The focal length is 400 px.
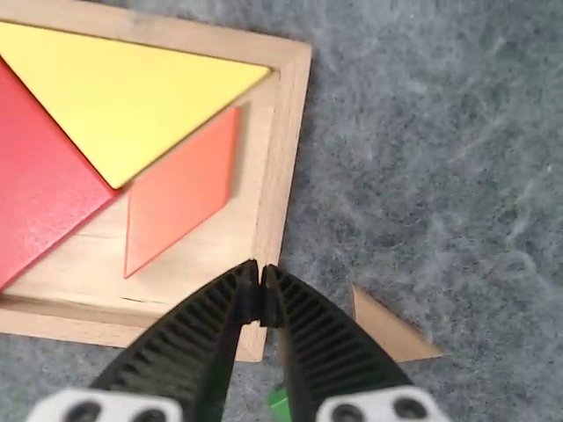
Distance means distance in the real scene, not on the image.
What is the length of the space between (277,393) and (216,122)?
0.12m

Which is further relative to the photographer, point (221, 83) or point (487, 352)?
point (487, 352)

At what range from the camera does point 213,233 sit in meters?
0.16

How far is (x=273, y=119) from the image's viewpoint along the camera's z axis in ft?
0.50

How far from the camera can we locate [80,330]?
16.2 centimetres

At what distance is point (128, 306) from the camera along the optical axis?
16.2 cm

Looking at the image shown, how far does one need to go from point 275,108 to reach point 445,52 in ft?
0.22

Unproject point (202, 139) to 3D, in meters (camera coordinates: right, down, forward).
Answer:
(-0.032, -0.027, 0.149)

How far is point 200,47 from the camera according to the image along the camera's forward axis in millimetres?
144

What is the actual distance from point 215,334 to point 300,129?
0.09 m

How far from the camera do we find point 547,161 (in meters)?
0.16

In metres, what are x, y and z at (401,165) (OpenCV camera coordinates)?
(0.044, -0.018, 0.157)

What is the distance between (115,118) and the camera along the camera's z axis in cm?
14.6

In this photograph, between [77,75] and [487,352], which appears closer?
[77,75]

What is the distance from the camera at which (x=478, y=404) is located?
17.8 cm

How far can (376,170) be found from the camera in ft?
0.52

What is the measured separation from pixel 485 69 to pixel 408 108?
3.2 centimetres

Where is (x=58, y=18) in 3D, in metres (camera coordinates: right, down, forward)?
(-0.082, -0.069, 0.141)

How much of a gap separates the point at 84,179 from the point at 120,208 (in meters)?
0.02

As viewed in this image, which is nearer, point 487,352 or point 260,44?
point 260,44

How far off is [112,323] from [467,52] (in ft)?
0.57
